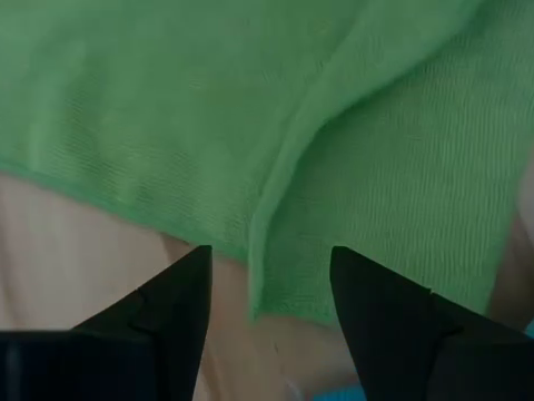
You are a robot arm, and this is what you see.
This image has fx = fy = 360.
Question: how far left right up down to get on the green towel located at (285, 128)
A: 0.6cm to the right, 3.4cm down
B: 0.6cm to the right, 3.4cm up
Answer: B

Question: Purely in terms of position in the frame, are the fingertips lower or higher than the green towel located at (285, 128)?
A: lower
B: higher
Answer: A

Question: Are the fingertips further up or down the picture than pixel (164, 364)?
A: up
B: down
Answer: A

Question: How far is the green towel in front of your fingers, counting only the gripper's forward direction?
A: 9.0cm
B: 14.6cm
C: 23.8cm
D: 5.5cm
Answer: D

